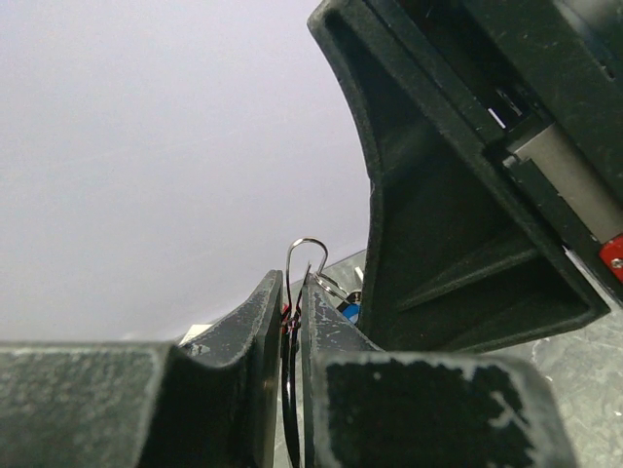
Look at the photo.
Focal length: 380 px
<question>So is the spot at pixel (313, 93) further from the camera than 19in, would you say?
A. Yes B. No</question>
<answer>A. Yes</answer>
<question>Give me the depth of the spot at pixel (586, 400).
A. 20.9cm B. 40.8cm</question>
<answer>B. 40.8cm</answer>
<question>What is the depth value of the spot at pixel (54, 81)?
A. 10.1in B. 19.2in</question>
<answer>B. 19.2in</answer>
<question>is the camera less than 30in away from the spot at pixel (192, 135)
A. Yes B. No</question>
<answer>A. Yes</answer>
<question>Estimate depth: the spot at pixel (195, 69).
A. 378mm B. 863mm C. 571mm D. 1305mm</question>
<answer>C. 571mm</answer>
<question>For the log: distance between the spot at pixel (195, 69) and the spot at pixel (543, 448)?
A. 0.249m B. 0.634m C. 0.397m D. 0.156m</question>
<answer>B. 0.634m</answer>
